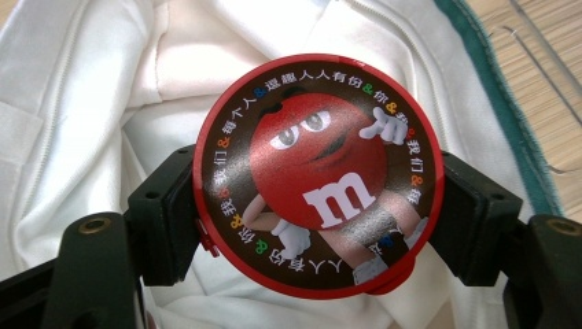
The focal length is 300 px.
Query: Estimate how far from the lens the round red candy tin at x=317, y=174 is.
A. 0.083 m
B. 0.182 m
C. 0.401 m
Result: A.
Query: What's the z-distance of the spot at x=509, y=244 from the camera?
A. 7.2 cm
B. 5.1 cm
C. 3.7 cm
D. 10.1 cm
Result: A.
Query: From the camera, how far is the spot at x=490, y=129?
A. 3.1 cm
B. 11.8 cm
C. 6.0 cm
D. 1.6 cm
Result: B.
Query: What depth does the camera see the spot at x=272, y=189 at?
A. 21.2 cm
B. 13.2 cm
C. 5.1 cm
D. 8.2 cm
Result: D.
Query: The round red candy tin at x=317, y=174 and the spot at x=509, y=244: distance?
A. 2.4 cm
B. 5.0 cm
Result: B.
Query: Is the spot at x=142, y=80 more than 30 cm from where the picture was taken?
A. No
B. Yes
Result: A.
